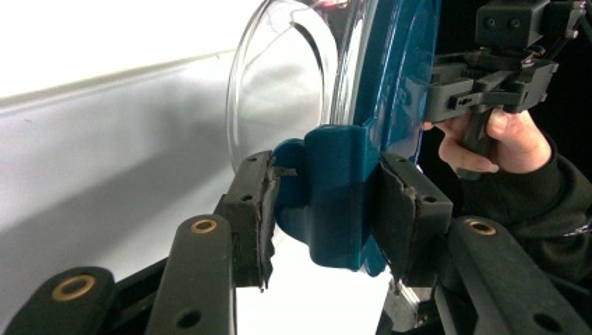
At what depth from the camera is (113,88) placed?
0.192 metres

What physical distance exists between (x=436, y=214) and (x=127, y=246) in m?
0.153

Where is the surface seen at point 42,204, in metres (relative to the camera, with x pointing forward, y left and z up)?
(0.142, 0.120, -0.018)

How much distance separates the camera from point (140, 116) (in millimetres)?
197

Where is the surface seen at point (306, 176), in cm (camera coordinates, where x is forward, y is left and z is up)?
(10.0, -0.4, -0.3)

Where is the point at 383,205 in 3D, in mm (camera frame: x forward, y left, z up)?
(92, -27, -12)

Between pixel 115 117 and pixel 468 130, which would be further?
pixel 468 130

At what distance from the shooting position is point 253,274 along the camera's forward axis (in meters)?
0.078

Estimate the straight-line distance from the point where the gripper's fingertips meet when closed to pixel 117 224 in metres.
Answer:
0.118

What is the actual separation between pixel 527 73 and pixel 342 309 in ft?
0.716

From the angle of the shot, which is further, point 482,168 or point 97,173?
point 482,168

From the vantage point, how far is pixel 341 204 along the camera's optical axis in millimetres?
95

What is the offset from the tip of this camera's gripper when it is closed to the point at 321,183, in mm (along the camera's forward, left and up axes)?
(-17, 2, 1)

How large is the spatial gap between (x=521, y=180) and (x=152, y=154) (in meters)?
0.317

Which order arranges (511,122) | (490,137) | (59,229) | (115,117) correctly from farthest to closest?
(490,137)
(511,122)
(115,117)
(59,229)

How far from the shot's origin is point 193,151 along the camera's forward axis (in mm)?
214

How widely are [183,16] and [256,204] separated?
23.1cm

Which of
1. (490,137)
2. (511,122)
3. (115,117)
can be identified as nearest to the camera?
(115,117)

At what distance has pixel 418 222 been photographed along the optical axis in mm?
72

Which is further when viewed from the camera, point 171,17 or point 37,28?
point 171,17

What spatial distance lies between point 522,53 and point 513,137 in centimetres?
6.2

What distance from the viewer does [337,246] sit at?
99mm

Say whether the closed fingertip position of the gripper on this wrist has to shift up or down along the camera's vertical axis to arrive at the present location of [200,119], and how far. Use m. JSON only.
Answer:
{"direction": "up", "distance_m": 0.043}

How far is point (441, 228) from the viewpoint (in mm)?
73

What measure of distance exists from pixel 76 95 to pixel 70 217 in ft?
0.238

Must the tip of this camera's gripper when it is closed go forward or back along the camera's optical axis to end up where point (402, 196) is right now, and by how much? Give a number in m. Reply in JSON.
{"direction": "back", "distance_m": 0.033}

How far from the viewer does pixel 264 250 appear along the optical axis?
0.081m
